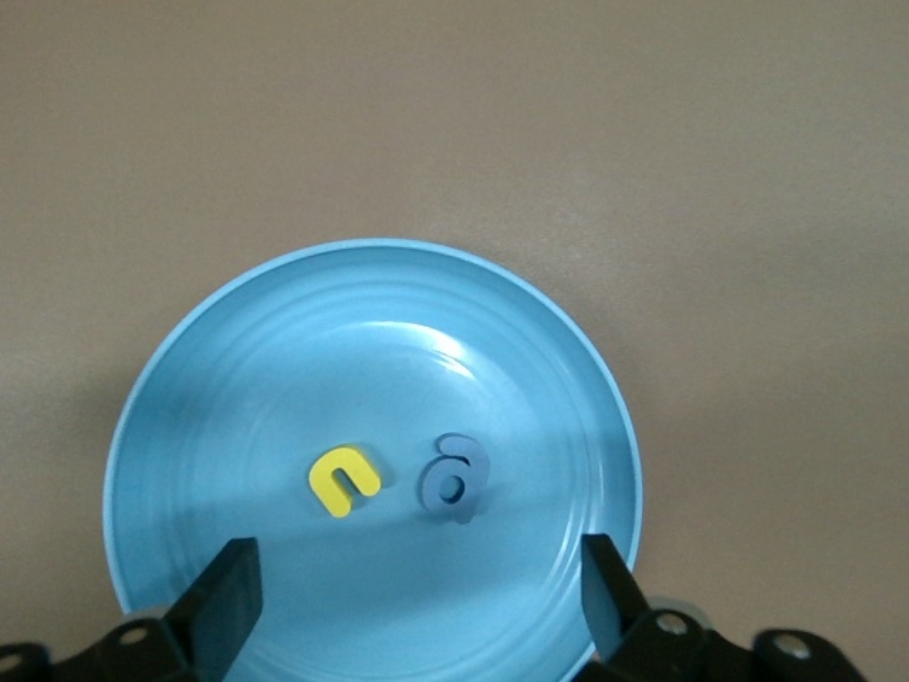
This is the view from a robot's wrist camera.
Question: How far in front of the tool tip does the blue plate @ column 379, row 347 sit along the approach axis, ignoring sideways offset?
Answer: About 6 centimeters.

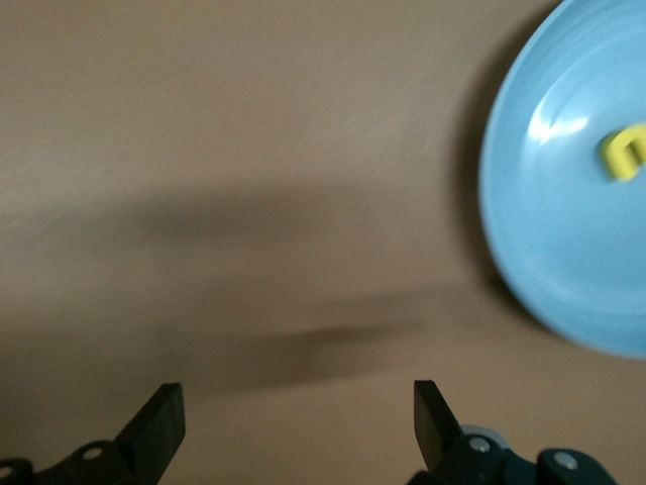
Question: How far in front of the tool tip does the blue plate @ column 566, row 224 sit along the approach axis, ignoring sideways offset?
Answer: About 5 centimeters.

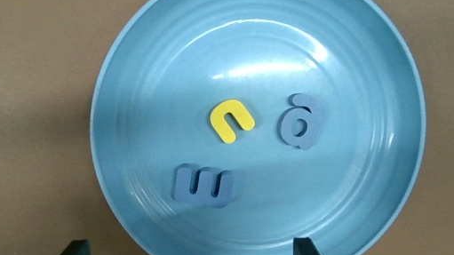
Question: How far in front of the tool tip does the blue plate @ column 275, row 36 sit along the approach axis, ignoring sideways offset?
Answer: About 6 centimeters.

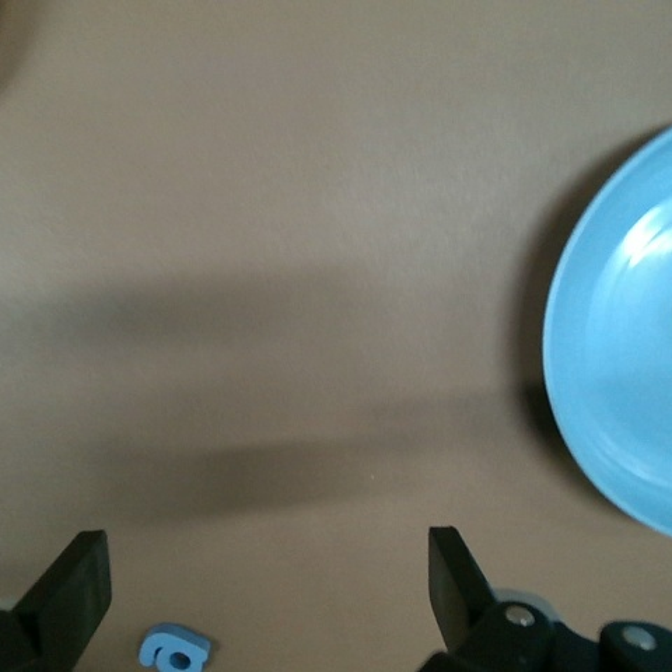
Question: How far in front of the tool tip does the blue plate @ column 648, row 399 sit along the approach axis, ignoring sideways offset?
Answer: About 9 centimeters.

